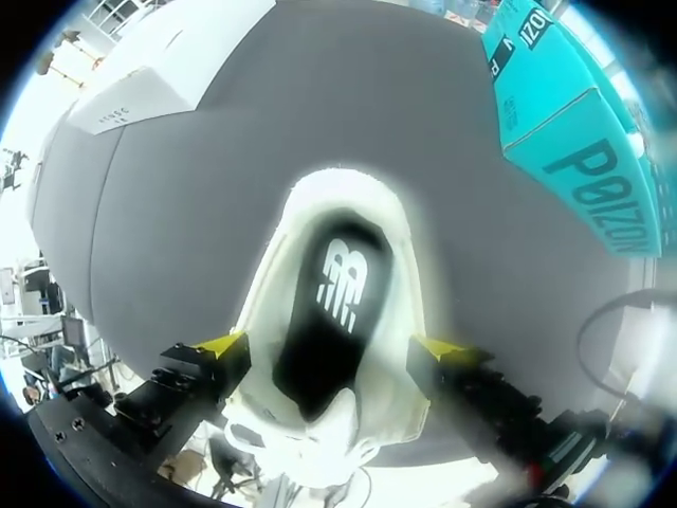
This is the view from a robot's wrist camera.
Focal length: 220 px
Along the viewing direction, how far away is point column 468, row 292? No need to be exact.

Point column 468, row 292 lies at roughly 181 millimeters from the camera.

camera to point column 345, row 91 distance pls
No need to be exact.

Point column 345, row 91 is at a depth of 187 millimeters.

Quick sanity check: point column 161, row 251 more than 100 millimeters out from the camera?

Yes.

